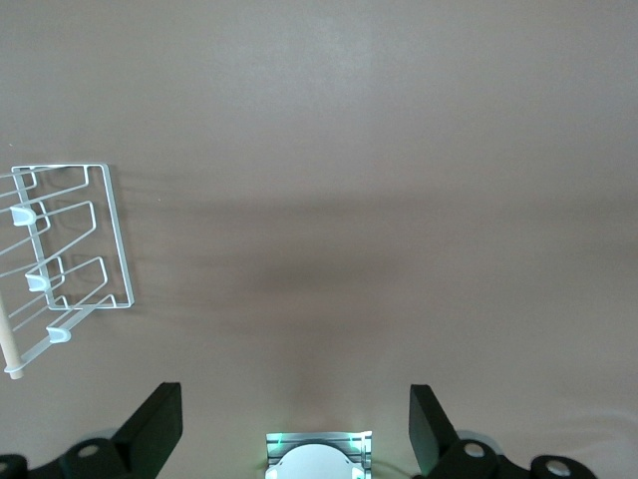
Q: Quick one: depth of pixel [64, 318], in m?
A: Roughly 0.627 metres from the viewpoint.
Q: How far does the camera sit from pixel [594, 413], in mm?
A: Somewhere near 697 millimetres.
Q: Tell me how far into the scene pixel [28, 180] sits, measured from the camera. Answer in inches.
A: Around 22.0 inches.
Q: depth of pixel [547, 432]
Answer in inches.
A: It's 28.0 inches away.
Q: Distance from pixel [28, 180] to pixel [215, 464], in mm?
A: Best guess: 590 millimetres.
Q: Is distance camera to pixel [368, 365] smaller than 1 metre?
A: yes
